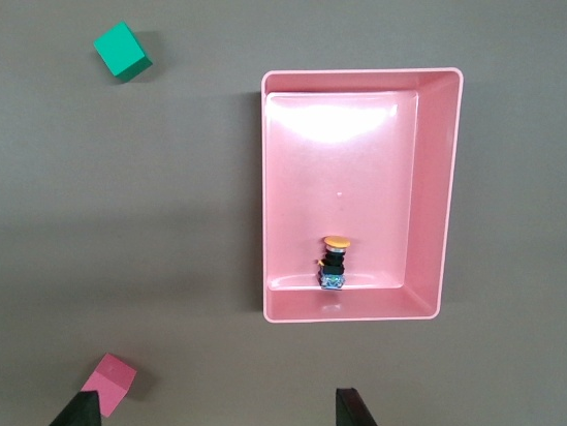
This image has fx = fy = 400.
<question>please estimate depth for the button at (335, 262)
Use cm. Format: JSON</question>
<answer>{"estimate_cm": 60.0}</answer>
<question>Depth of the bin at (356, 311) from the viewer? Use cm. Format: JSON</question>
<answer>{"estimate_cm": 56.8}</answer>
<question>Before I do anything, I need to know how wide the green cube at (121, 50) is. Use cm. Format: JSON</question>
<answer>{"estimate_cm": 5.1}</answer>
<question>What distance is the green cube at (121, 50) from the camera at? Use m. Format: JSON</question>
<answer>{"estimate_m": 0.509}</answer>
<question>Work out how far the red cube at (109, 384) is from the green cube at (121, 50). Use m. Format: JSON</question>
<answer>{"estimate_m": 0.478}</answer>
